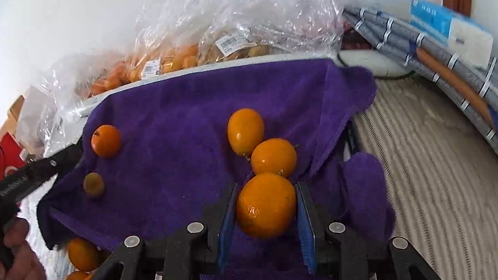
Q1. Is the small orange fruit near (245, 125) more than 0.07 metres wide, edge to edge?
A1. no

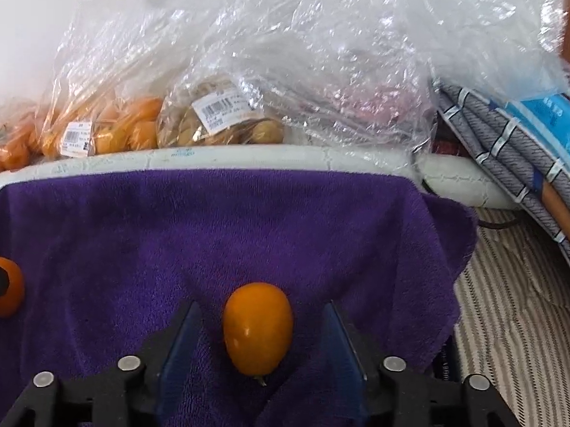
Q2. Is the oval yellow-orange fruit near (256, 314) more than 0.01 metres wide, edge to edge?
A2. yes

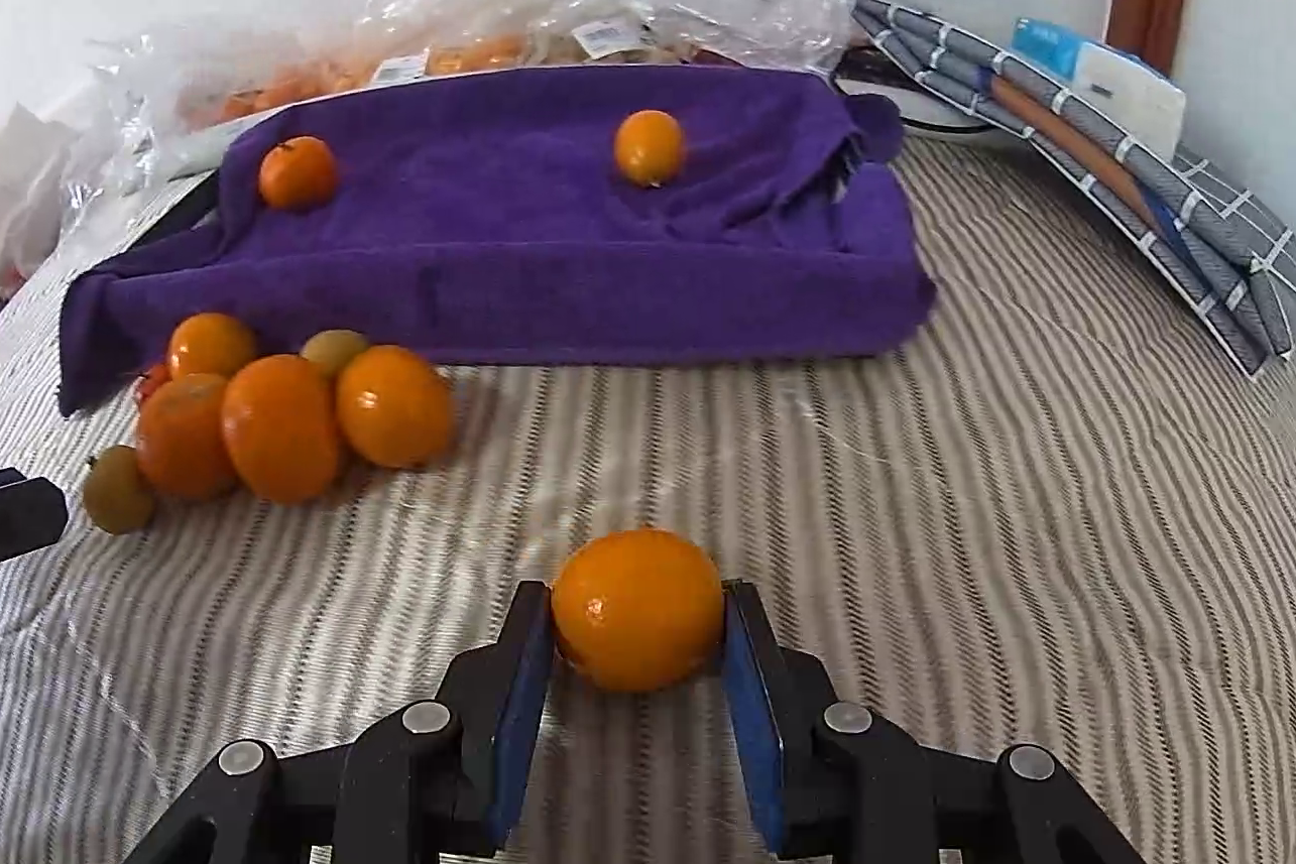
Q3. Is the small orange mandarin near (637, 604) more than 0.04 metres wide, edge to edge?
A3. no

